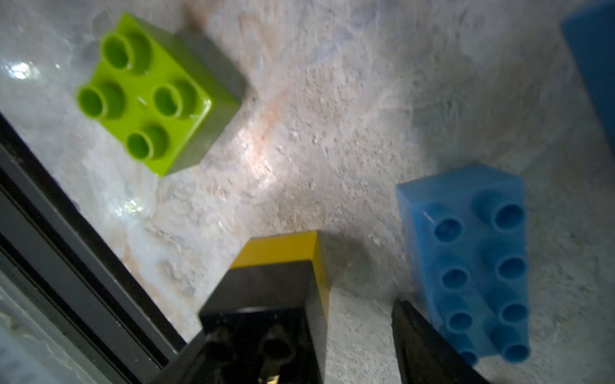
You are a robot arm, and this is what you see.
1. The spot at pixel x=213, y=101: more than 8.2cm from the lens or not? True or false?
False
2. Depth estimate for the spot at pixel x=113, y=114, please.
6.1cm
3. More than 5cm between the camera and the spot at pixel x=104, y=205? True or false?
True
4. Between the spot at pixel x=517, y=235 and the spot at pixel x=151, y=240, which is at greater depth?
The spot at pixel x=151, y=240
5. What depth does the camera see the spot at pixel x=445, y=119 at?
7.3cm
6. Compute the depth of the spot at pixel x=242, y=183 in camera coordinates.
8.7cm
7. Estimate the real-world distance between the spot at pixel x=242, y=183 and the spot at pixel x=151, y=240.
5.4cm
